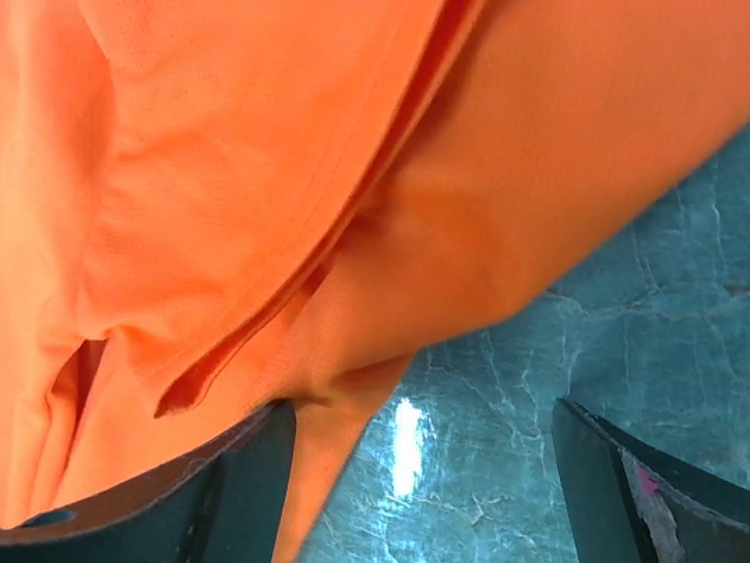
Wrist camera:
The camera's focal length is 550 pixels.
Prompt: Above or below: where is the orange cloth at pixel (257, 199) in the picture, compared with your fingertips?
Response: above

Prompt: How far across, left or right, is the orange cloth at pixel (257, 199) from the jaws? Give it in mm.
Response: 43 millimeters to the left

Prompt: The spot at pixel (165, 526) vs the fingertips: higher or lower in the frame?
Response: lower

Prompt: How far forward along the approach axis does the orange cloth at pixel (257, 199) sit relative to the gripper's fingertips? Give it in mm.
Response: 41 millimeters

